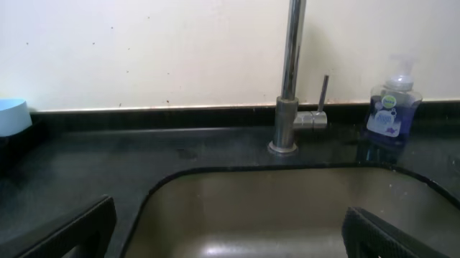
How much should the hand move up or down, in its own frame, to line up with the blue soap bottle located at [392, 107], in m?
The gripper's vertical error to the blue soap bottle located at [392, 107], expressed in its own frame, is 0.080 m down.

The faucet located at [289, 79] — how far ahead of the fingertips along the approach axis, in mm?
Depth-wise, along the approach, the faucet located at [289, 79] lies in front of the fingers by 291 mm.

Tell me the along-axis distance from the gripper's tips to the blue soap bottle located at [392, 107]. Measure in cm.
The forward distance from the fingertips along the approach axis to the blue soap bottle located at [392, 107] is 31.4 cm.

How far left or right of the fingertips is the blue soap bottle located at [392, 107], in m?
Laterally, the blue soap bottle located at [392, 107] lies away from the gripper tips by 0.278 m right.

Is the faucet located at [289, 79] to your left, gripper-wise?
Nope.

